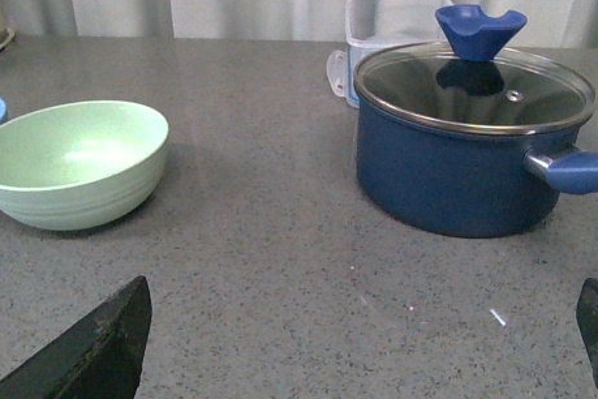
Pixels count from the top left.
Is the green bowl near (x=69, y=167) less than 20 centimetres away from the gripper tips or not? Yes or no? no
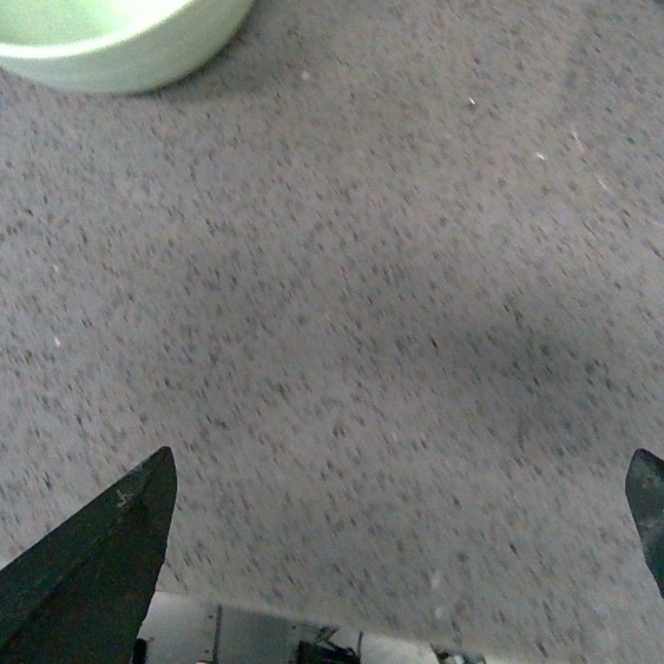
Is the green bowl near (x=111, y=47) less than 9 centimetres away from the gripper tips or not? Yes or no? no
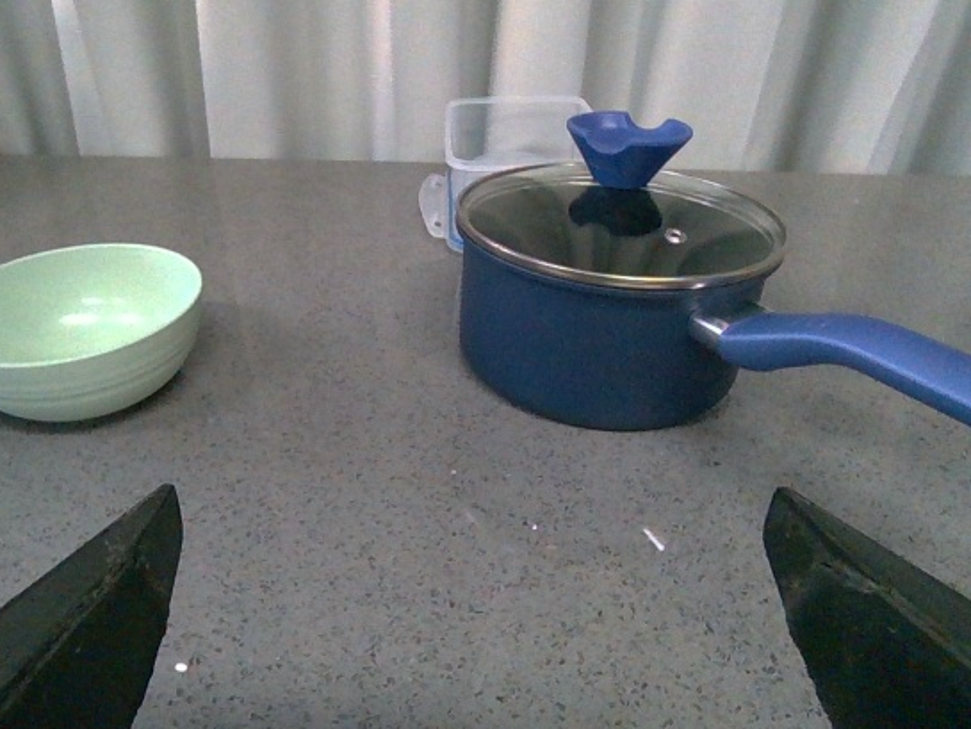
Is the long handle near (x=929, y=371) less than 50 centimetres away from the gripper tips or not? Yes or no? yes
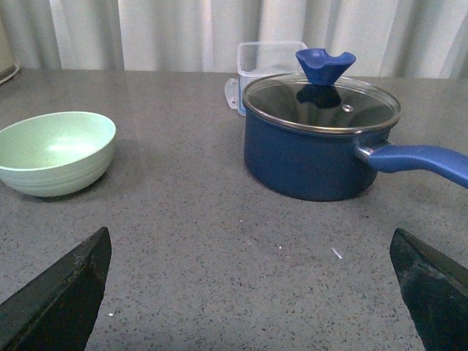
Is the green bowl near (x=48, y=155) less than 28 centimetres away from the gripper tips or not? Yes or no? no
